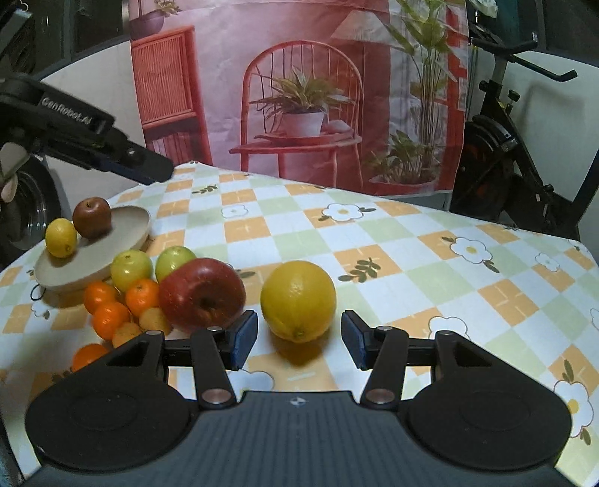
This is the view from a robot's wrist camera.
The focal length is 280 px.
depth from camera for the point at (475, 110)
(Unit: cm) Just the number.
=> 99.0
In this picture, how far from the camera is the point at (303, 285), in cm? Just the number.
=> 18.4
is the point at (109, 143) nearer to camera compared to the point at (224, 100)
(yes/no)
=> yes
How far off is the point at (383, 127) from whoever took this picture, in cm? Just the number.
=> 95.5
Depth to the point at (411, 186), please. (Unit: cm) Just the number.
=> 112.2
